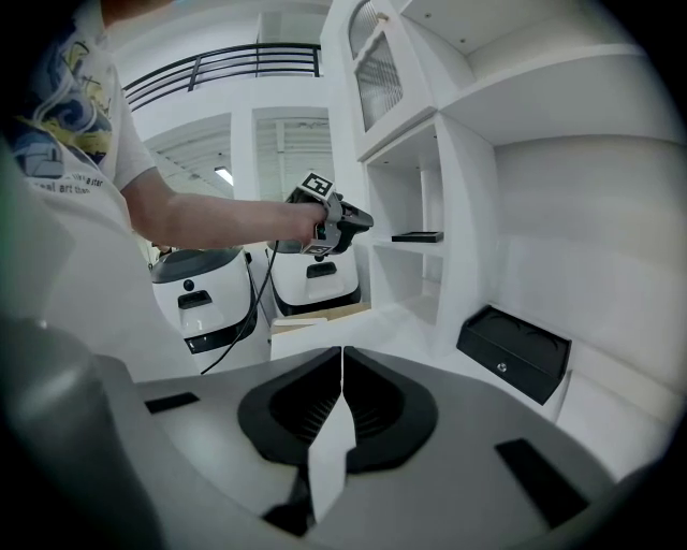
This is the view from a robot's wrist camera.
(1) the depth at the point at (x=404, y=207)?
Solution: Approximately 19.7 inches.
(2) Which object lies further away from the lens, the point at (x=271, y=219) or the point at (x=474, y=272)?
Solution: The point at (x=474, y=272).
(3) camera to the point at (x=441, y=212) distance pls
Solution: Approximately 19.1 inches.
(4) How far off is the point at (x=393, y=142) from whoever took this picture?
Solution: Approximately 11.9 inches.
(5) What depth does the camera see the point at (x=365, y=144) at?
Solution: Approximately 14.7 inches.
(6) Tell me the distance between the camera and the point at (x=466, y=352).
Solution: Approximately 12.2 inches.
